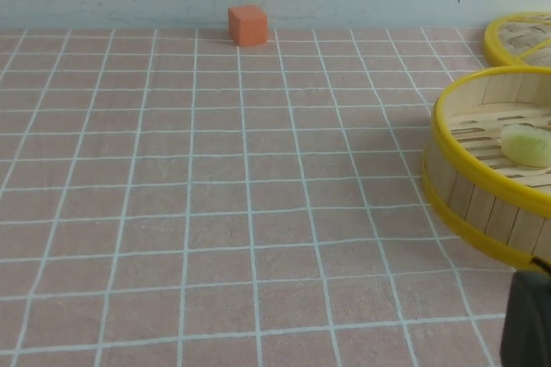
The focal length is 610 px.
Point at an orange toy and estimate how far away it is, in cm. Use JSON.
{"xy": [248, 21], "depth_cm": 68.5}
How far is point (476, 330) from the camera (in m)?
0.402
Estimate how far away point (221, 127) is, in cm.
56.8
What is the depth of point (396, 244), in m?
0.460
